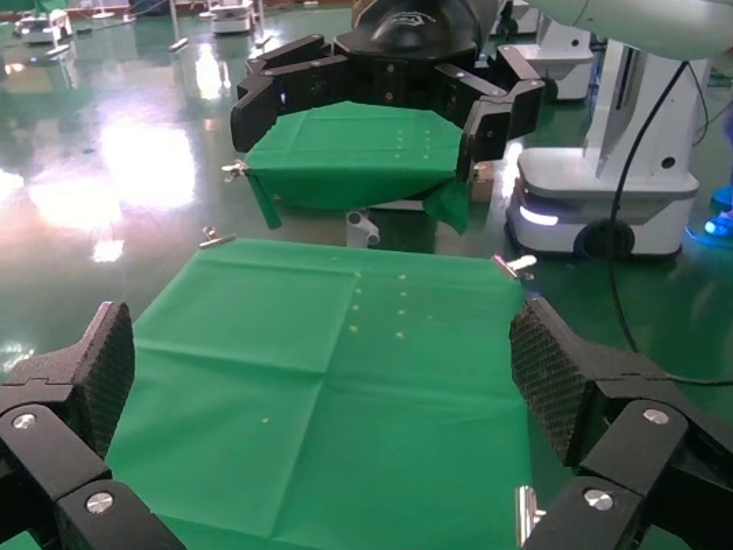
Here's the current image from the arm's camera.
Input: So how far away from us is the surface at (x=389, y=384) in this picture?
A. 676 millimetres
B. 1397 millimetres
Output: A
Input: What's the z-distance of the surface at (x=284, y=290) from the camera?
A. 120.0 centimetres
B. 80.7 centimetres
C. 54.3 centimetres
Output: B
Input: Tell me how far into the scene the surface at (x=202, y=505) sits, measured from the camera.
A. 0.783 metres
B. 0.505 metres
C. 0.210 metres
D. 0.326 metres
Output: B
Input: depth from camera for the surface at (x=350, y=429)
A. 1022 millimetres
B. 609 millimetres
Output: B
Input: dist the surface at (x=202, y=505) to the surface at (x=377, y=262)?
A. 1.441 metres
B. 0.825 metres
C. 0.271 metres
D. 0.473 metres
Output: D
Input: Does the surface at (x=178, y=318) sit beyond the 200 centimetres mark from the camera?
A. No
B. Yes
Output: A
